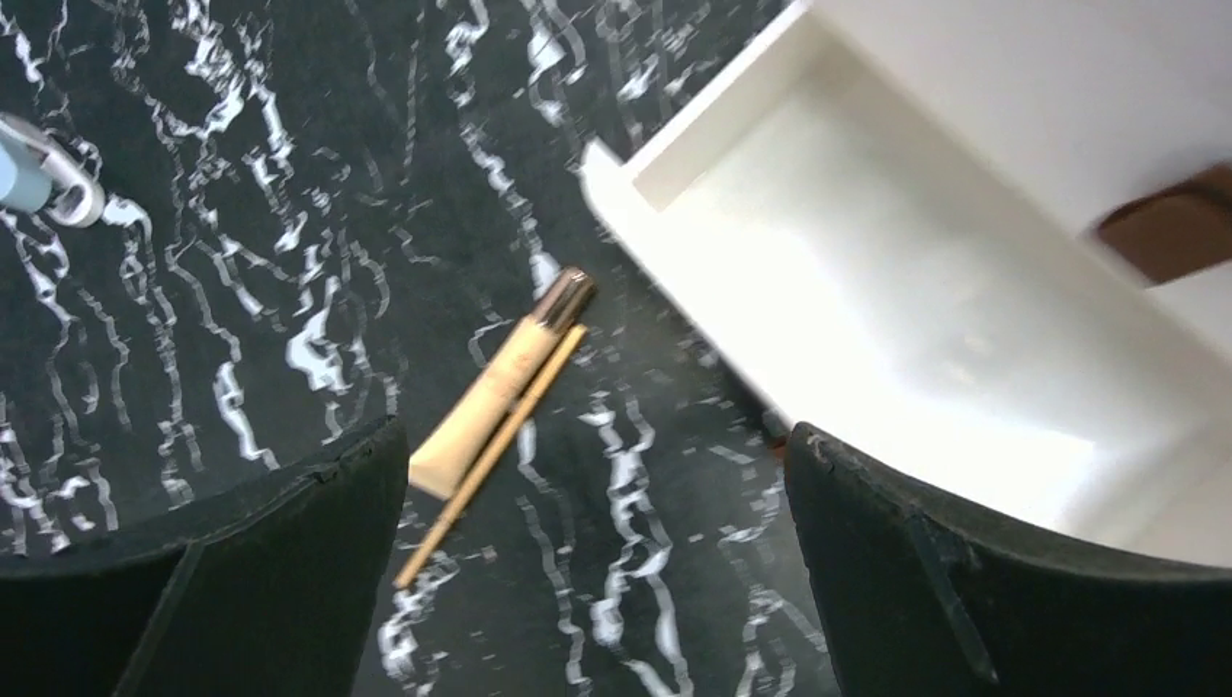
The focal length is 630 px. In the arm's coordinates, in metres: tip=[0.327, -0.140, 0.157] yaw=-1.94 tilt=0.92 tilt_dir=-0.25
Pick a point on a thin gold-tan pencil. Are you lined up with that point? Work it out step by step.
Thin gold-tan pencil: at (488, 463)
Spot straight below the gripper: (645, 403)
Offset right in the image ≈ -0.073 m
Offset up in the image ≈ -0.029 m
Image right, in the arm's axes = (cos(yaw), sin(yaw)) = (cos(-1.94), sin(-1.94)) = (-0.361, -0.933)
Image up, in the arm's axes = (-sin(yaw), cos(yaw)) = (0.933, -0.361)
Move = offset right × image right + offset up × image up = -0.073 × (-0.361, -0.933) + (-0.029) × (0.933, -0.361) = (-0.001, 0.079) m
Target = tip + move = (0.327, -0.140) + (-0.001, 0.079) = (0.326, -0.061) m
Length of the move = √((-0.001)² + 0.079²) = 0.079 m
Lined up (within 0.02 m)? 0.079 ≥ 0.02, so no
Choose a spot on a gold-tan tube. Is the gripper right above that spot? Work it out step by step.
Gold-tan tube: at (501, 379)
Spot straight below the gripper: (645, 403)
Offset right in the image ≈ -0.063 m
Offset up in the image ≈ 0.011 m
Image right, in the arm's axes = (cos(yaw), sin(yaw)) = (cos(-1.94), sin(-1.94)) = (-0.361, -0.933)
Image up, in the arm's axes = (-sin(yaw), cos(yaw)) = (0.933, -0.361)
Move = offset right × image right + offset up × image up = -0.063 × (-0.361, -0.933) + 0.011 × (0.933, -0.361) = (0.033, 0.055) m
Target = tip + move = (0.327, -0.140) + (0.033, 0.055) = (0.360, -0.085) m
Length of the move = √(0.033² + 0.055²) = 0.064 m
Lined up (within 0.02 m)? 0.064 ≥ 0.02, so no
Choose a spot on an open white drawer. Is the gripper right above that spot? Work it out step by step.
Open white drawer: at (901, 291)
Spot straight below the gripper: (645, 403)
Offset right in the image ≈ 0.112 m
Offset up in the image ≈ 0.050 m
Image right, in the arm's axes = (cos(yaw), sin(yaw)) = (cos(-1.94), sin(-1.94)) = (-0.361, -0.933)
Image up, in the arm's axes = (-sin(yaw), cos(yaw)) = (0.933, -0.361)
Move = offset right × image right + offset up × image up = 0.112 × (-0.361, -0.933) + 0.050 × (0.933, -0.361) = (0.006, -0.123) m
Target = tip + move = (0.327, -0.140) + (0.006, -0.123) = (0.333, -0.263) m
Length of the move = √(0.006² + (-0.123)²) = 0.123 m
Lined up (within 0.02 m)? 0.123 ≥ 0.02, so no
